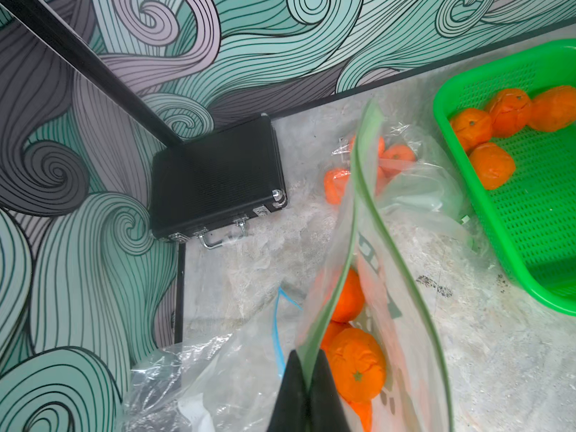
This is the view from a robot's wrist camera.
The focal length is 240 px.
the spot at pixel [323, 413] or the black case near [217, 176] farther away: black case near [217, 176]
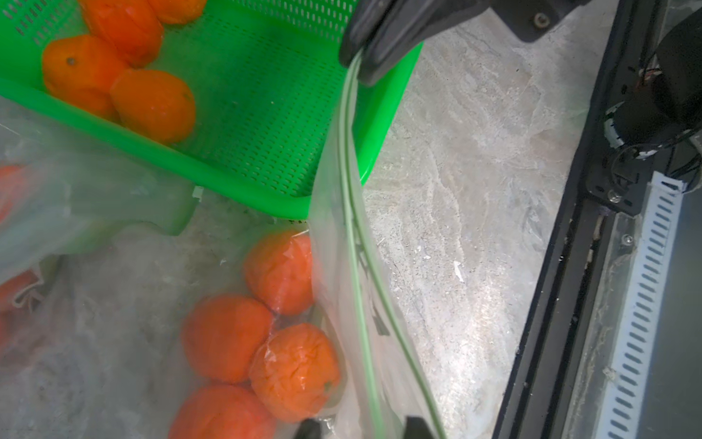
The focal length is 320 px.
the oranges near [225, 337] or the spot at pixel [608, 104] farther away: spot at pixel [608, 104]
